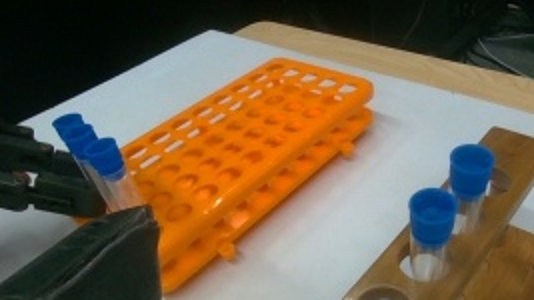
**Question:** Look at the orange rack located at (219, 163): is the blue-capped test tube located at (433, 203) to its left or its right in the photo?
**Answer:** Right

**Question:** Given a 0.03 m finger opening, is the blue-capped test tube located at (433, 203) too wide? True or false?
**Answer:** False

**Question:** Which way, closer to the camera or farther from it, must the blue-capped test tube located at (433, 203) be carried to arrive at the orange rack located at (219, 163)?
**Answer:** Farther

